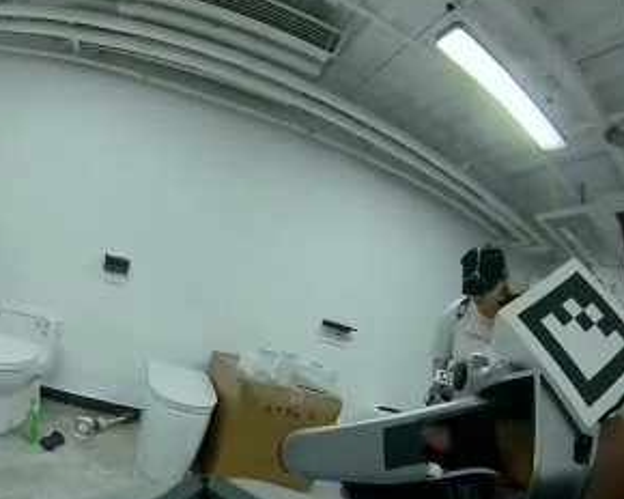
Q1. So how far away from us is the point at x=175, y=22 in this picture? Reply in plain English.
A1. I'd estimate 1.86 metres.

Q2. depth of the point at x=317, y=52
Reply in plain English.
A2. Its depth is about 2.17 metres.

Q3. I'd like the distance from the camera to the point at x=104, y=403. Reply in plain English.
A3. Around 1.79 metres.

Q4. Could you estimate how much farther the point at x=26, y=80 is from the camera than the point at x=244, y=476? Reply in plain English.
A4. Around 0.43 metres deeper.

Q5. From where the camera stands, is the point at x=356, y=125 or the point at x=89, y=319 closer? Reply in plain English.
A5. The closer one is the point at x=89, y=319.

